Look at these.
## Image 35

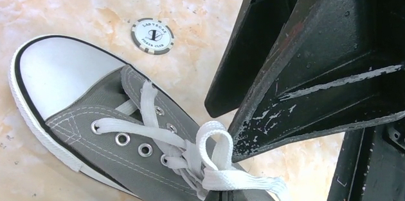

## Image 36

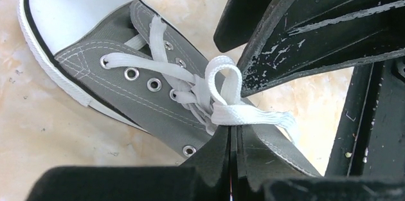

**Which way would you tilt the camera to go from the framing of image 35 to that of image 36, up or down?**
down

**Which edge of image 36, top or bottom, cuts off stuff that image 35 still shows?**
top

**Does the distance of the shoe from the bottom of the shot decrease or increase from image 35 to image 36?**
increase

